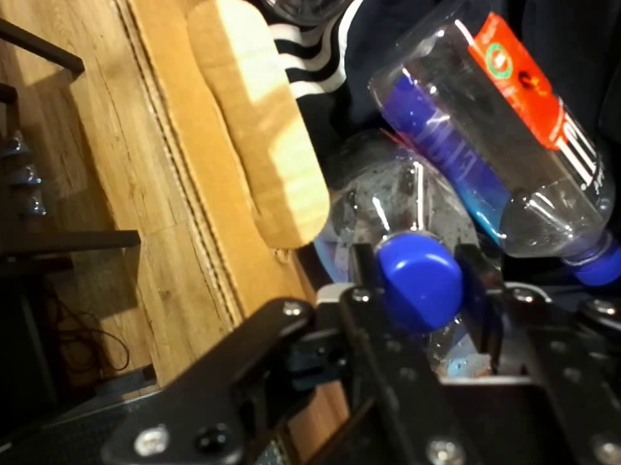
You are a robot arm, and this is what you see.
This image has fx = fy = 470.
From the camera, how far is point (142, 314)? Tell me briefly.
Point (142, 314) has a depth from the camera of 1.408 metres.
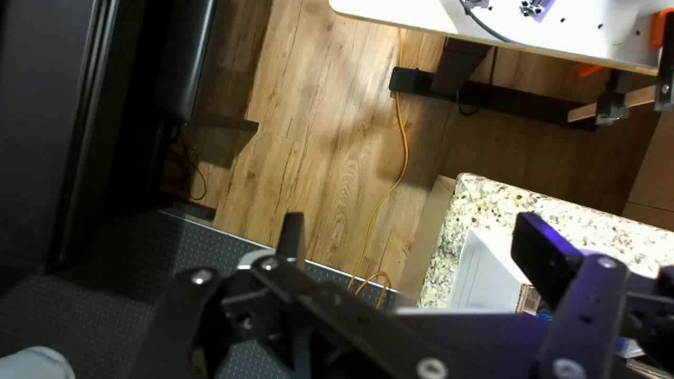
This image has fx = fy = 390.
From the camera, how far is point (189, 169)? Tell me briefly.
Point (189, 169) has a depth from the camera of 1.588 metres.
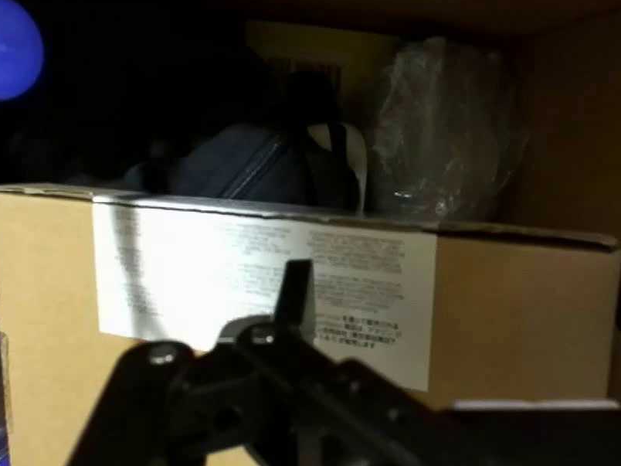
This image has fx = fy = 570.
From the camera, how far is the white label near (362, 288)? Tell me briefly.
The white label near (362, 288) has a depth from the camera of 0.170 metres.
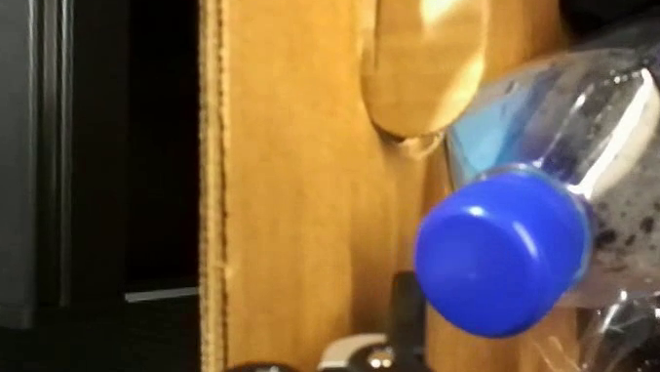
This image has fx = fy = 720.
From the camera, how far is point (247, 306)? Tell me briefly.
Point (247, 306) has a depth from the camera of 0.142 metres.
